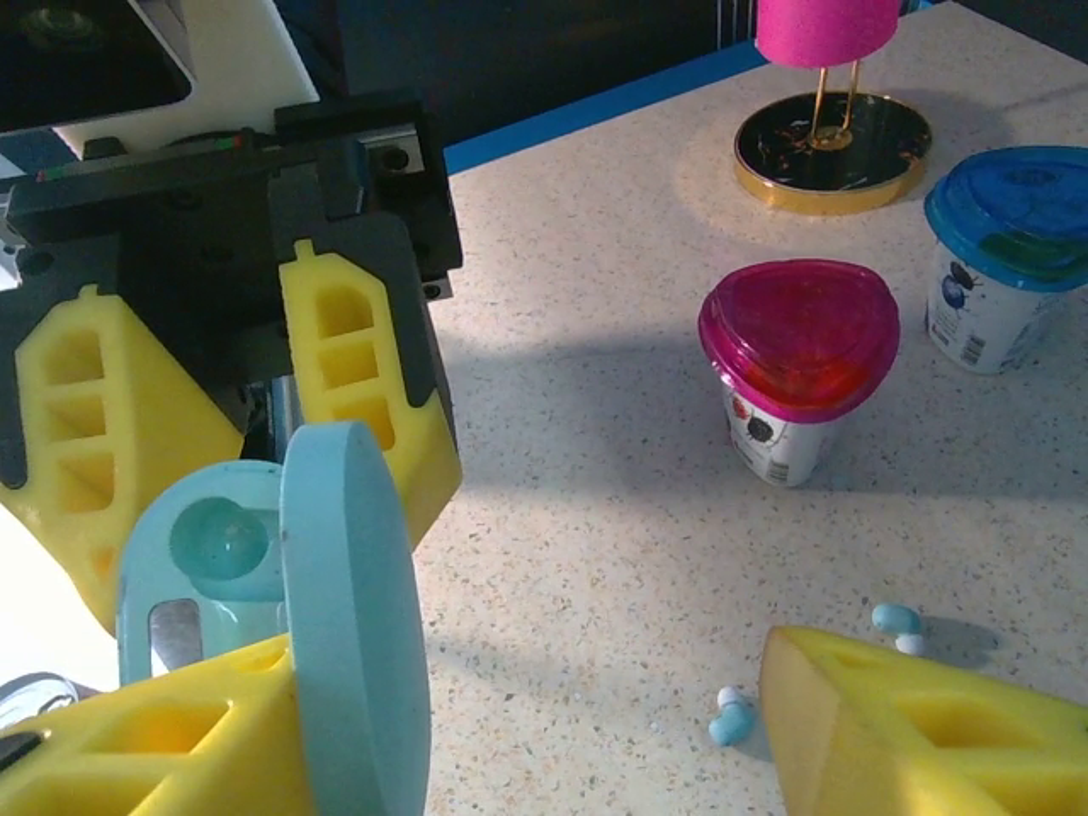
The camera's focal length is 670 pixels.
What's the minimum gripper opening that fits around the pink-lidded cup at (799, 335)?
About 8.4 cm, judging by the image.

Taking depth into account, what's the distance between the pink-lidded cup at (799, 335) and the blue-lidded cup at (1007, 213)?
About 13.7 cm.

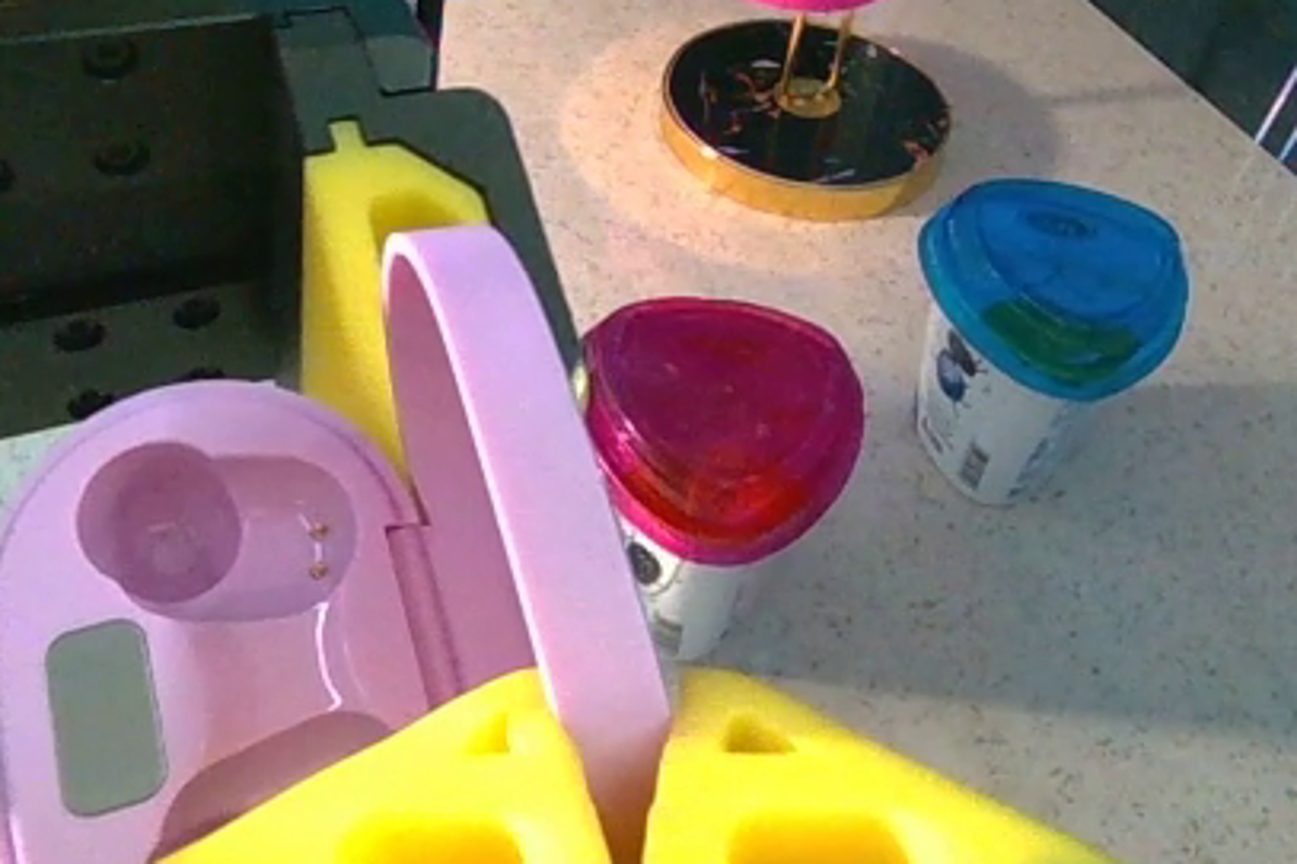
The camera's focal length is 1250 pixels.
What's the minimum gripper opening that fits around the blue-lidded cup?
About 9.1 cm, judging by the image.

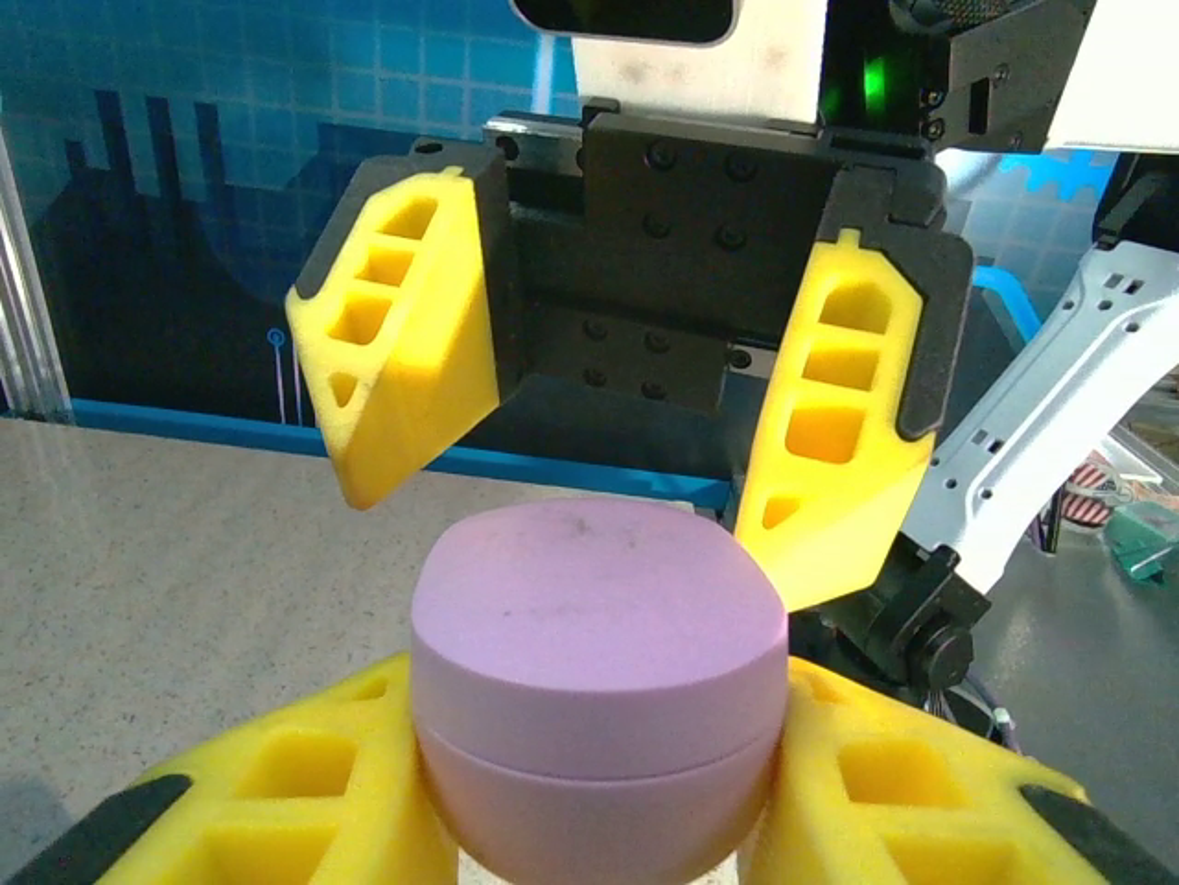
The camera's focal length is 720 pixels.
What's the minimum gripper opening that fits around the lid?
About 3.4 cm, judging by the image.

